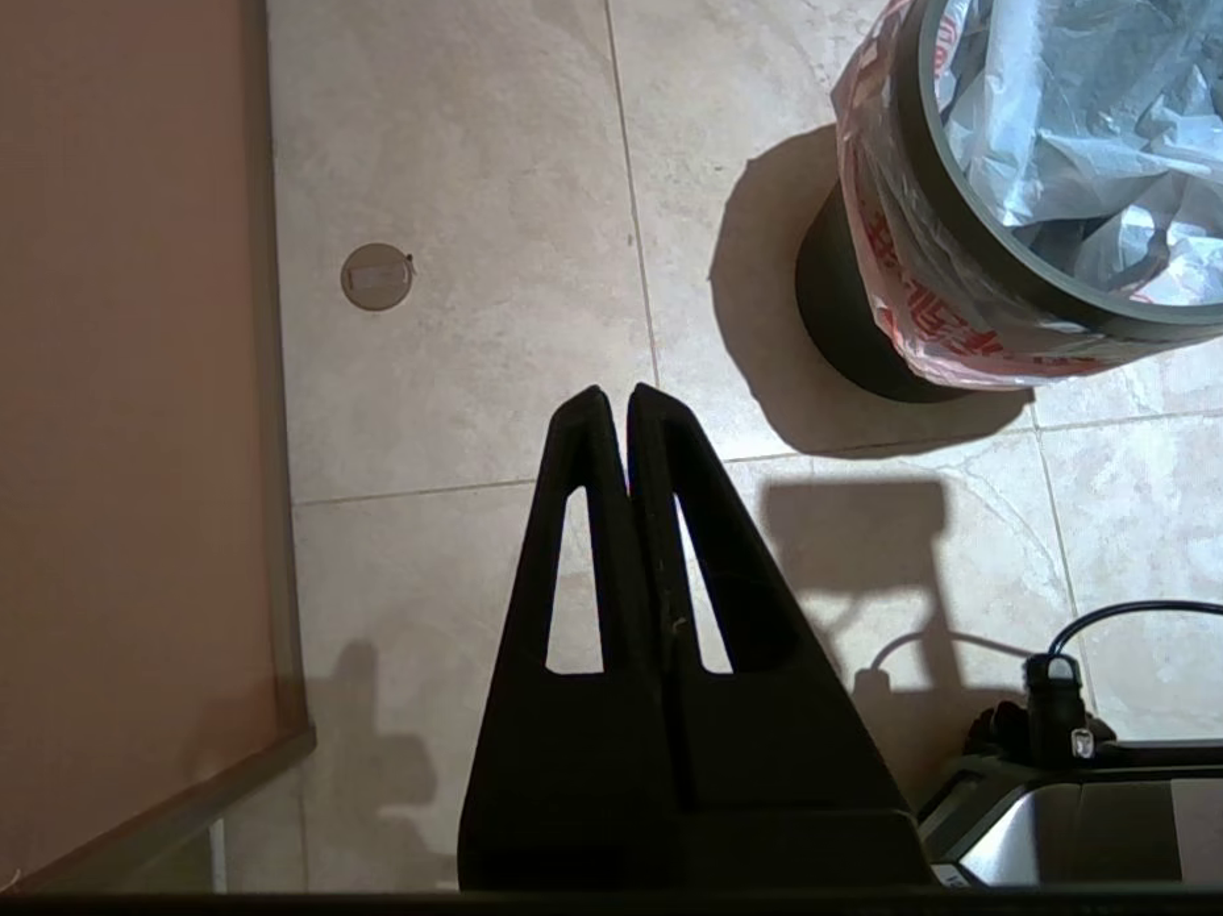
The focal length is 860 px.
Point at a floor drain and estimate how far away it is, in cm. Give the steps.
Location: (378, 269)
Edge pixels: (342, 268), (410, 285)
Span in pixels = √((410 − 342)² + (285 − 268)²) = 70 px
Real span ≈ 5.9 cm
Distance = focal length × real span / span in pixels = 860 × 5.9 / 70 = 72.5 cm
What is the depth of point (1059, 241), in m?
0.54
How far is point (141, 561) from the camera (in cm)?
45.4
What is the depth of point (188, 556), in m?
0.51
